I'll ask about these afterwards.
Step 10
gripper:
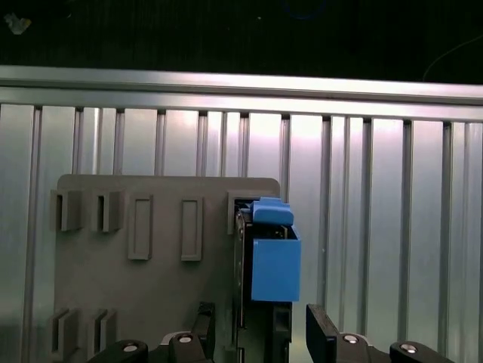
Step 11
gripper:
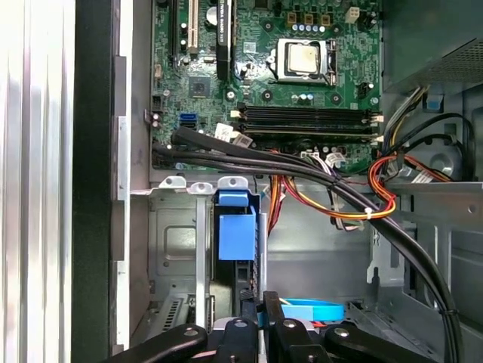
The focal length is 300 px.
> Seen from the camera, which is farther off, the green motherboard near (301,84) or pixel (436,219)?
green motherboard near (301,84)
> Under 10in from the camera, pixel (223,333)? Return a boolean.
true
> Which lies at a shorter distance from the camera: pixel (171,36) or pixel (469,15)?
pixel (469,15)
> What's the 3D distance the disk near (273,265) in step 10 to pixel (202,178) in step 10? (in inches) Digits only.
6.4
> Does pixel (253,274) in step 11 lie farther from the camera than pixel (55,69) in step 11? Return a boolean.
false
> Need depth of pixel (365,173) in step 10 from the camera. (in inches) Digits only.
11.4
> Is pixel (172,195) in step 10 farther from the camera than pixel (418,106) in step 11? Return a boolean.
false
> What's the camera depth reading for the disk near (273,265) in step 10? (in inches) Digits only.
5.0
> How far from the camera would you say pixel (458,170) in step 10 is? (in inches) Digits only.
11.4
